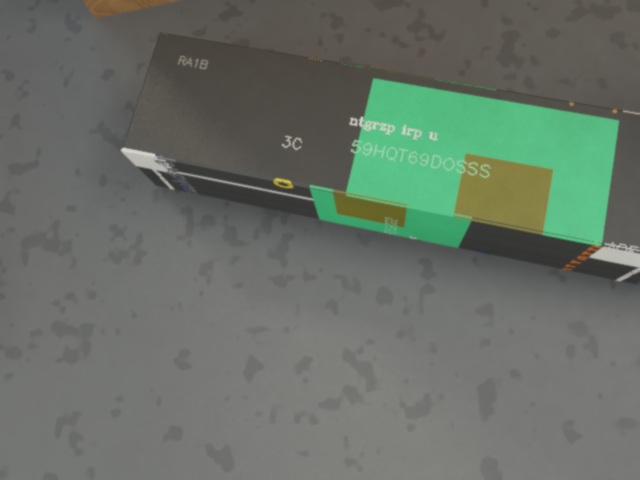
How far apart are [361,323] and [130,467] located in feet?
0.299

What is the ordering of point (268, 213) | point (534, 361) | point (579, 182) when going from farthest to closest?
point (268, 213) > point (534, 361) > point (579, 182)

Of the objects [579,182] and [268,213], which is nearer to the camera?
[579,182]

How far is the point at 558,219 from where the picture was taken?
0.187 meters

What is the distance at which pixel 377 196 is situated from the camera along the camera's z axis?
0.194 metres

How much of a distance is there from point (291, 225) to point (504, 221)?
77 mm

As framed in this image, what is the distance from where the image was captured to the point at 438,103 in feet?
0.655

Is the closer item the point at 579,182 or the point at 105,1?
the point at 579,182

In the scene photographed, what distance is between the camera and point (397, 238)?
0.226 m

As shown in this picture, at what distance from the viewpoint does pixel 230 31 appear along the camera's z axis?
9.98 inches

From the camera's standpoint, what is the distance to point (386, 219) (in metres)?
0.210

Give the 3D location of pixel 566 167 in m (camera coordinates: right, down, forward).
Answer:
(0.073, -0.022, 0.191)

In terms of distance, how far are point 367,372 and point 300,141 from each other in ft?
0.263

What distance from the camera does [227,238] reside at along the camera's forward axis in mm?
232

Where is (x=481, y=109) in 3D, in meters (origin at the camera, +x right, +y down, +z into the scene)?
(0.050, -0.040, 0.198)

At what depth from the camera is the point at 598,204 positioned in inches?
7.37

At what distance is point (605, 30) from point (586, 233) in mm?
98

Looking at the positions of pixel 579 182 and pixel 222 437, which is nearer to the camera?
pixel 579 182

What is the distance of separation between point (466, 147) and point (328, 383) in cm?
9.0

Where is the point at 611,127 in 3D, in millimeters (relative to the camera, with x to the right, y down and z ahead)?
(88, -34, 193)

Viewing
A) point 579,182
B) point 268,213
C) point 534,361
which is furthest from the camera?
point 268,213

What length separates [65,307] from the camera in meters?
0.231

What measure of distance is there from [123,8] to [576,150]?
18.2 cm
